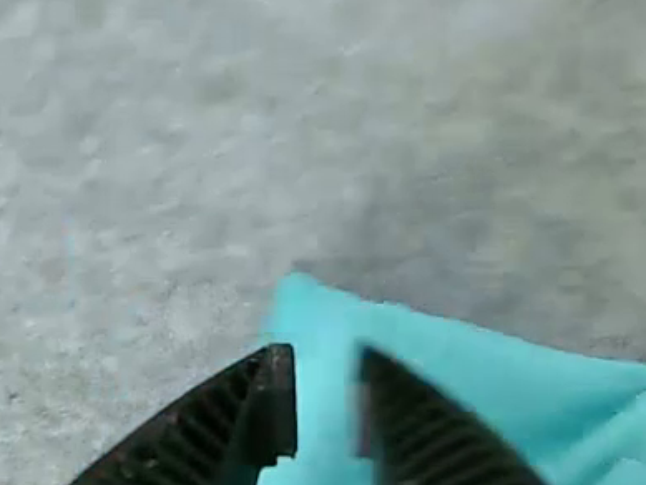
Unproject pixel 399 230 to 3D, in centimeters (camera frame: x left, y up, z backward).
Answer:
(-1.9, 0.3, -18.9)

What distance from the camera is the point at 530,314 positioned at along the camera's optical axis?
19.5 cm

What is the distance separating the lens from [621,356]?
0.651ft

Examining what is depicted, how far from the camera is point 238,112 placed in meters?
0.18

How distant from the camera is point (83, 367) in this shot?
0.18 meters

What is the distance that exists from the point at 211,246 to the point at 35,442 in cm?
6.1

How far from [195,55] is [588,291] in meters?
0.12

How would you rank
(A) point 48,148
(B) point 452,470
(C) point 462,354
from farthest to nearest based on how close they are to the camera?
(A) point 48,148 > (C) point 462,354 > (B) point 452,470

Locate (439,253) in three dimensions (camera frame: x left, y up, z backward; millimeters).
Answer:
(-29, -3, -191)

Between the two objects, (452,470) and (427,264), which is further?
(427,264)

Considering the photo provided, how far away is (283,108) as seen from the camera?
18.5 centimetres

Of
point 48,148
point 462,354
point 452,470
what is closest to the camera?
point 452,470

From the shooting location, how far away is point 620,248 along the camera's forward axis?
0.20 metres

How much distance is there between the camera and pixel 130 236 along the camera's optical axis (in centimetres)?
17.9

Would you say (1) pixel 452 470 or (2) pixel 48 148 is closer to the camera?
(1) pixel 452 470

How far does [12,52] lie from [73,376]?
0.08 metres

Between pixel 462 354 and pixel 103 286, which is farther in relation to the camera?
pixel 103 286

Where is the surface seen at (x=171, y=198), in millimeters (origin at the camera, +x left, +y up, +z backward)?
(36, 11, -181)

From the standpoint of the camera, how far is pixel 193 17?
18.1cm

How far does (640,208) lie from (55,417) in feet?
0.51

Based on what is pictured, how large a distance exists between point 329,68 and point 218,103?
0.094 ft

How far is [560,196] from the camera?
195 millimetres
